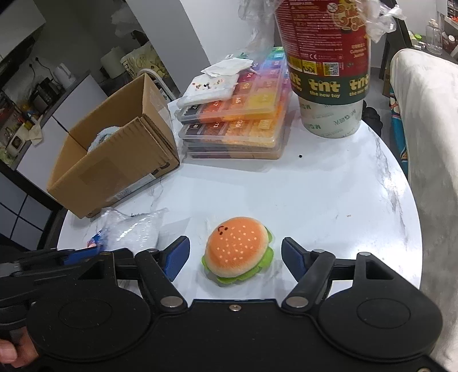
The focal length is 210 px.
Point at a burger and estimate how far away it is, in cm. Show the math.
Location: (238, 253)
Edge pixels: (215, 274), (263, 225)
Apparent size = √((263 - 215)² + (274 - 225)²) = 69 px
Real size ≈ 5.9 cm
Distance = focal length × real size / apparent size = 210 × 5.9 / 69 = 18.0 cm
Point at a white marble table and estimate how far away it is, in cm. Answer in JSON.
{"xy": [329, 183], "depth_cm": 21.1}
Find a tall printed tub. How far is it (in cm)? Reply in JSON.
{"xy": [329, 77], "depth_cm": 17.1}
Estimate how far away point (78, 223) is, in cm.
31.6
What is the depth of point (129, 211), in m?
0.284
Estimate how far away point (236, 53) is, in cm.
32.5
